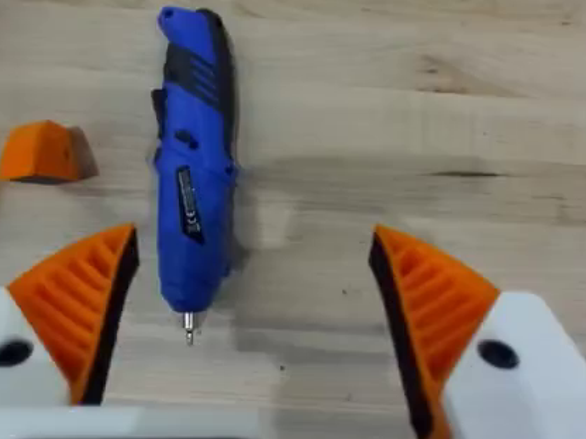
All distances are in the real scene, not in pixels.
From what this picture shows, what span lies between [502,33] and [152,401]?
0.374 meters

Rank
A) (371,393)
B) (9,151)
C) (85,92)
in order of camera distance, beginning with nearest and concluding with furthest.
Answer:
(9,151) < (85,92) < (371,393)

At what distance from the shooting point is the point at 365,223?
385 mm

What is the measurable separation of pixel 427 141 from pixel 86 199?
253 millimetres

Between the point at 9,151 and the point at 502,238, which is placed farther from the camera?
the point at 502,238

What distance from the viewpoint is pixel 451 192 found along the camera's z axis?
392 millimetres

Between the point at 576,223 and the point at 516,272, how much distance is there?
58mm

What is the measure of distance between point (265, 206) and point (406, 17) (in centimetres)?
17.3

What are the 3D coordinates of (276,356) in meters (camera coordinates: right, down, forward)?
(-0.013, 0.101, 0.382)

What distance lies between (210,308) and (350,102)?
0.183 m

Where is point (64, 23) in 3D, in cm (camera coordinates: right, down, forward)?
(-16.6, -14.3, 35.5)

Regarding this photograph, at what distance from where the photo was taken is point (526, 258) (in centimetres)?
40.0

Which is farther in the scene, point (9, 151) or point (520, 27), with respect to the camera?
point (520, 27)

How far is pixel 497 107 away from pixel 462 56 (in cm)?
4.5

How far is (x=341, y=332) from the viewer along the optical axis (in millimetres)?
386

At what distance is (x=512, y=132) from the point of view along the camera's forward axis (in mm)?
395

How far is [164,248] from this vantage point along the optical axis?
0.334 meters

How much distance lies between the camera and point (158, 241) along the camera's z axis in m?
0.338

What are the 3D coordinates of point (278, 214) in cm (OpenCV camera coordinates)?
(-1.1, -0.4, 37.8)

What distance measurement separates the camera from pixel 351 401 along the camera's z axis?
0.390m

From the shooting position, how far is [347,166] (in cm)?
38.2

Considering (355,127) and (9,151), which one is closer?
(9,151)

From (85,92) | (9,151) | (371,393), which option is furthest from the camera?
(371,393)
